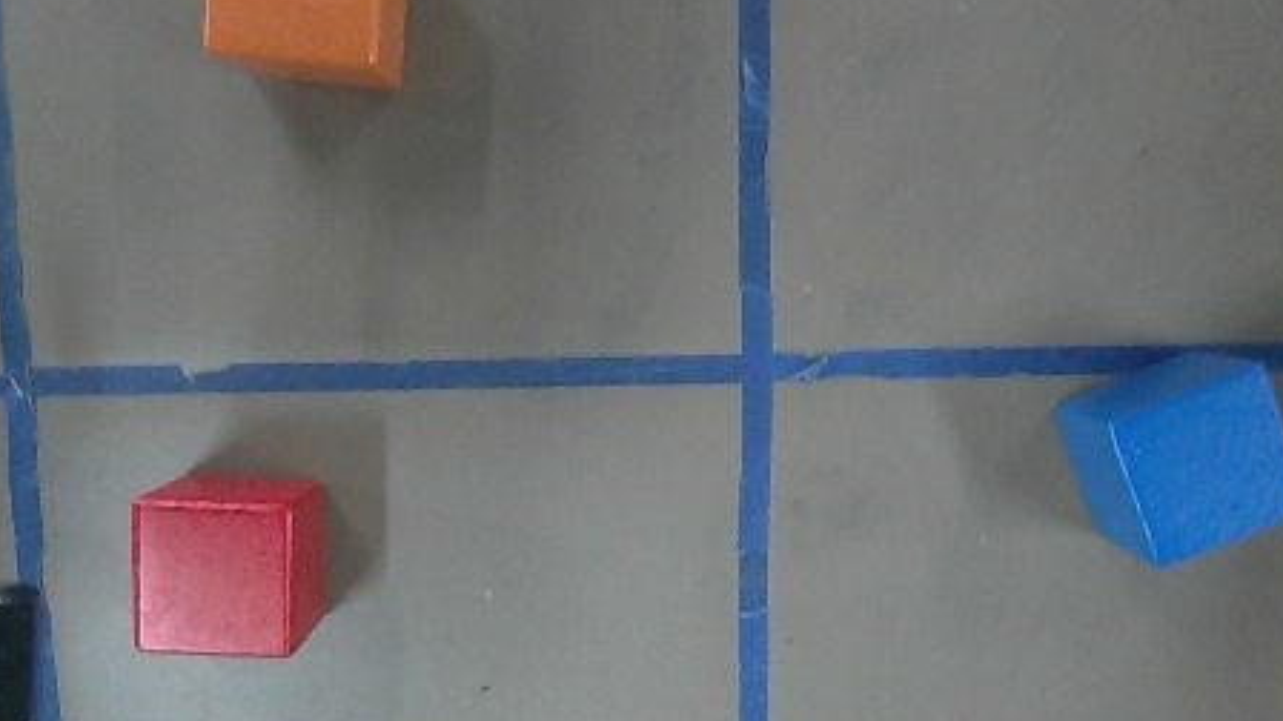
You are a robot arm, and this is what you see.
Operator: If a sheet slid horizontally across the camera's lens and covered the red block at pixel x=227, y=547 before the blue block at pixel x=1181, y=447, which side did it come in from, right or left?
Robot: left
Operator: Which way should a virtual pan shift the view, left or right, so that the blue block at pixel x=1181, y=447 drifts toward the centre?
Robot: right
